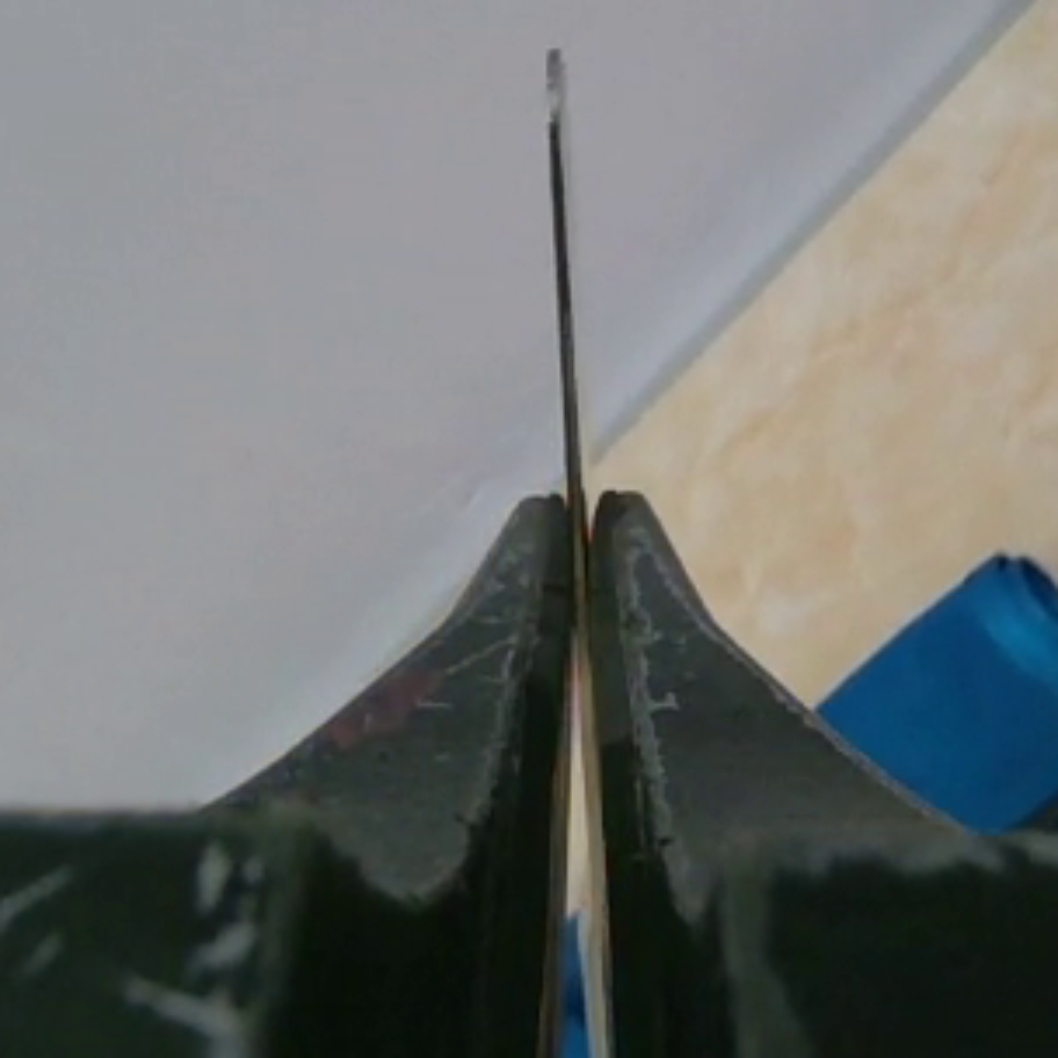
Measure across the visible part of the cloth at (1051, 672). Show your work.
Physical size ≈ 4.0 cm
Edges: (1051, 579), (1051, 798)
Size in pixels = 798 − 579 = 219 px
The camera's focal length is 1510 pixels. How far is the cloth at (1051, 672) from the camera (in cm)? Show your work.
Depth = focal length × physical size ÷ size in pixels = 1510 × 4.0 ÷ 219 = 27.6 cm
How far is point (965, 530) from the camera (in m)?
0.35
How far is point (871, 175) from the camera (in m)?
0.45
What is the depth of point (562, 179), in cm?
46.0
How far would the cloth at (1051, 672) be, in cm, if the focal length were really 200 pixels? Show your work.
Depth = focal length × physical size ÷ size in pixels = 200 × 4.0 ÷ 219 = 3.7 cm
